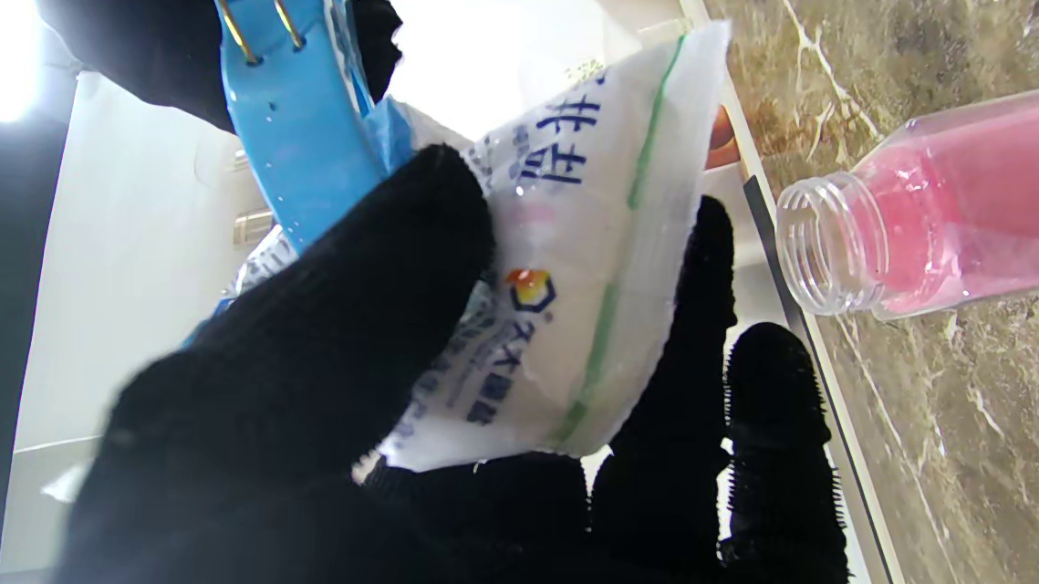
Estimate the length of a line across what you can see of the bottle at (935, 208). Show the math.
Physical span ≈ 5.8 cm
Edges: (916, 119), (956, 304)
Span in the image = √((956 − 916)² + (304 − 119)²) = 189 px
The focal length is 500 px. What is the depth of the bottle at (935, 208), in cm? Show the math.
Depth = focal length × physical span ÷ span in the image = 500 × 5.8 ÷ 189 = 15.3 cm
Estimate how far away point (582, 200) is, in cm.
8.6
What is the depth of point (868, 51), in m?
0.311
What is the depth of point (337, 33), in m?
0.143
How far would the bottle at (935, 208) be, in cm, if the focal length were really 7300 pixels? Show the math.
Depth = focal length × physical span ÷ span in the image = 7300 × 5.8 ÷ 189 = 224.0 cm
